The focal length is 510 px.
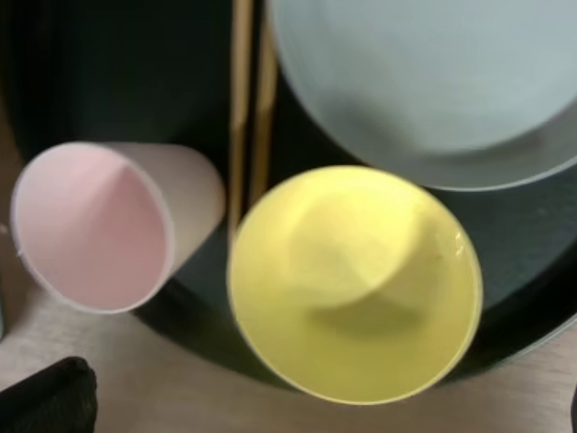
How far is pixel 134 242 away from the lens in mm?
246

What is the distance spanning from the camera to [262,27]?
26.3 centimetres

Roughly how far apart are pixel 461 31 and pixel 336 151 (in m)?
0.09

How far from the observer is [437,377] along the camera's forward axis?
9.12 inches

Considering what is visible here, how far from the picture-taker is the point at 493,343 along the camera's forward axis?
26.4 cm

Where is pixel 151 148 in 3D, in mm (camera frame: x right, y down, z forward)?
(-65, -33, 248)

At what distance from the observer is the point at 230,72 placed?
0.28 meters

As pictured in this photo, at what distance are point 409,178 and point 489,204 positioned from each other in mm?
47

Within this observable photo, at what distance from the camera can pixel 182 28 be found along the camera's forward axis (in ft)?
0.92

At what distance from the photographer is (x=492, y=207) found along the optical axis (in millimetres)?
255

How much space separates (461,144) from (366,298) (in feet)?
0.33

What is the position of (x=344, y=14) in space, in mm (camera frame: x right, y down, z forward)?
(29, -102, 251)

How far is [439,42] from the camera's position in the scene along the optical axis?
0.24 metres

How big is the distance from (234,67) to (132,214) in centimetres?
9.3

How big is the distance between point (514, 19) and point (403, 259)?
0.434 feet

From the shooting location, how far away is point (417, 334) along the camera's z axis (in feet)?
0.88

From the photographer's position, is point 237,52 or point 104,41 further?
point 104,41

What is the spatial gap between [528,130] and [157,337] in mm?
257

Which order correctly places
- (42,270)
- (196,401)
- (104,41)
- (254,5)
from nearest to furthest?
(42,270)
(254,5)
(104,41)
(196,401)

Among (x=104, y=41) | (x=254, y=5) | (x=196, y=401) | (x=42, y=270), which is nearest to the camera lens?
(x=42, y=270)

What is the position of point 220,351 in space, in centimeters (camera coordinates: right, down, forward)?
(-4.0, 8.0, 30.8)

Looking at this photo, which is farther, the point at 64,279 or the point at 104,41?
the point at 104,41
